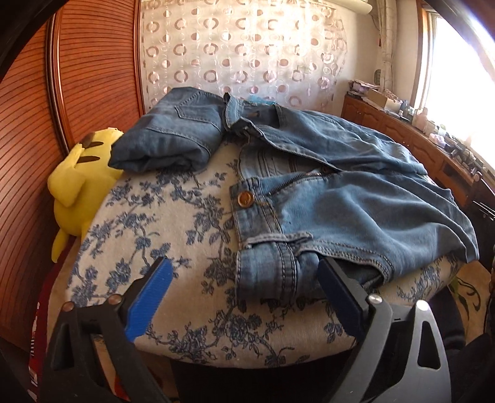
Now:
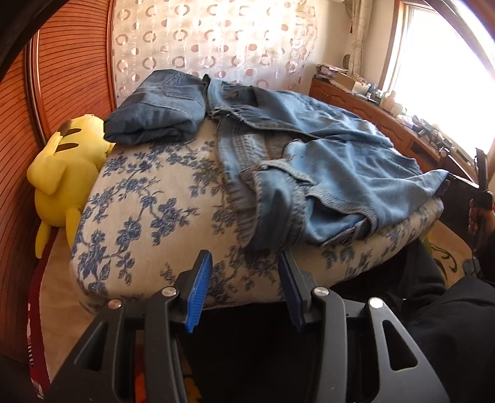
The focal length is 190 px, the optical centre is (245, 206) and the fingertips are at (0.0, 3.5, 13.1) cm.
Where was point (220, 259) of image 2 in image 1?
[203, 323]
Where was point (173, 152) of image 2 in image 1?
[178, 185]
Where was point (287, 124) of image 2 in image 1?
[309, 151]
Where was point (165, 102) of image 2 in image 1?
[173, 127]
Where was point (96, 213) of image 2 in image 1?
[93, 246]
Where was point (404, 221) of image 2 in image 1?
[432, 273]
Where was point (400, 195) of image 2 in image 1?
[426, 239]
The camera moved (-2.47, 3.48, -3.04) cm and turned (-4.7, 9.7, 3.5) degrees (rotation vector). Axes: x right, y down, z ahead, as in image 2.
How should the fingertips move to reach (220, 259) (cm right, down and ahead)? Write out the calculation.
Match in image 1: (203, 323)
Lens distortion: too large to triangulate
Estimated depth ≈ 14.6 cm
Right of the camera = (x - centre x) · depth / focal length = (220 - 245) · 14.6 / 190 = -1.9 cm
Down from the camera = (y - centre y) · depth / focal length = (259 - 206) · 14.6 / 190 = 4.1 cm
Offset = (right, down, depth) - fingertips = (-1.9, 4.1, 14.6) - (0.0, 3.5, 13.1) = (-1.9, 0.6, 1.5) cm
Between the fingers? maybe
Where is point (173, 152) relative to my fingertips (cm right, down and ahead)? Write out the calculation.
Match in image 1: (178, 185)
Lens distortion: too large to triangulate
Estimated depth ≈ 23.8 cm
Right of the camera ≈ -9.8 cm
Down from the camera ≈ -7.2 cm
Offset = (right, down, depth) - fingertips = (-9.8, -7.2, 23.8) - (0.0, 3.5, 13.1) = (-9.8, -10.7, 10.7) cm
Between the fingers? no
